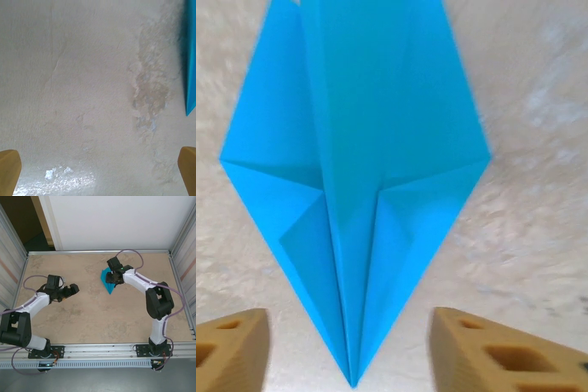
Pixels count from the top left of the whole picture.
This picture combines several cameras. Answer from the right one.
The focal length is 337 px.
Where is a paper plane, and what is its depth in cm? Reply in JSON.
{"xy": [350, 170], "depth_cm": 15.2}
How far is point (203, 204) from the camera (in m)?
0.20
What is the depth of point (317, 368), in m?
0.18
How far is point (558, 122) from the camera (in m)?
0.17
